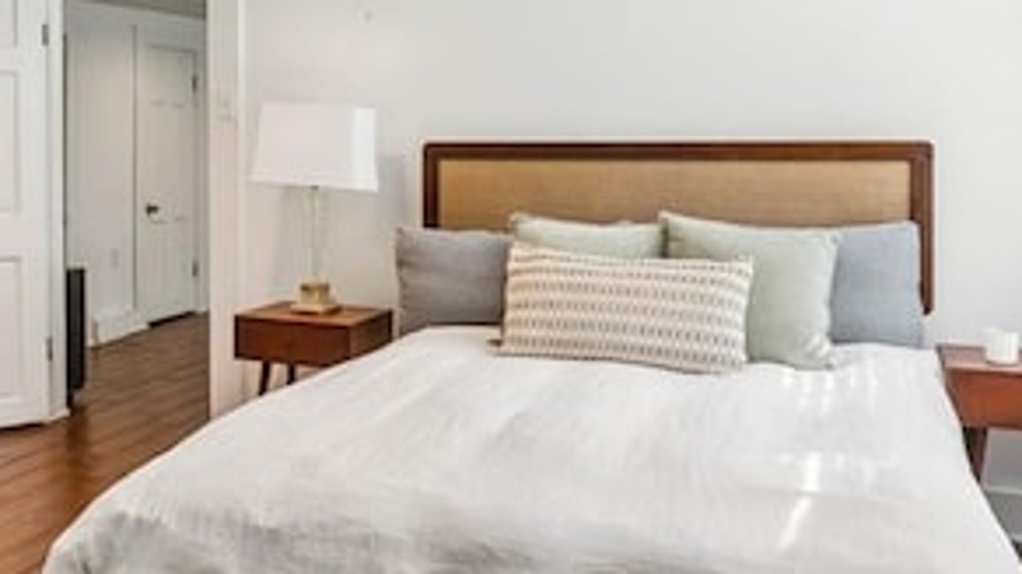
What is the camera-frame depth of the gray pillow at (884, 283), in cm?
341.2
